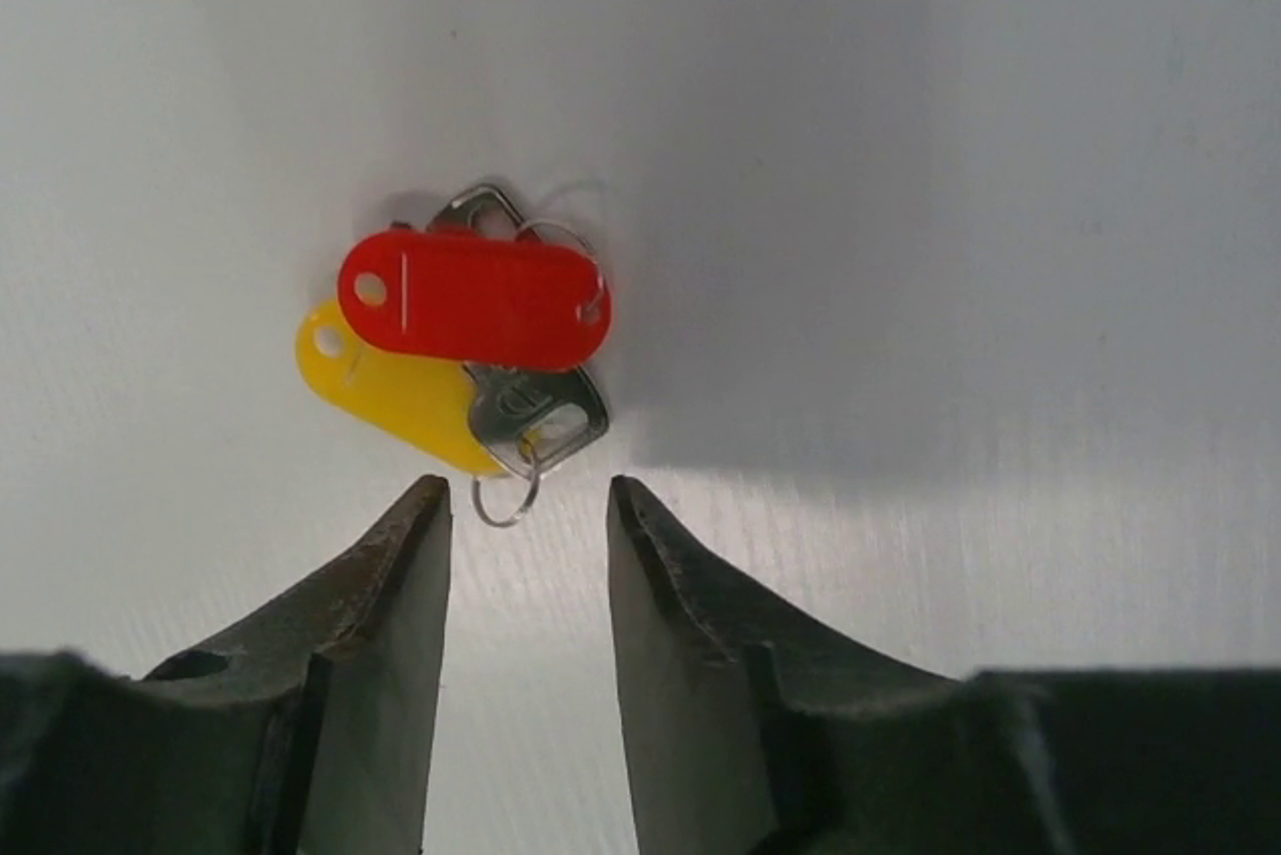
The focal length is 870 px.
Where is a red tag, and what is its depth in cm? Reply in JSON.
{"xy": [455, 298], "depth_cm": 15.0}
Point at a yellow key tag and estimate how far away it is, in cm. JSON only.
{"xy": [401, 391], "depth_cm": 16.4}
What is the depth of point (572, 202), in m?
0.15
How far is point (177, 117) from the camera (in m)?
0.16
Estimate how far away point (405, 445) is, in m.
0.17
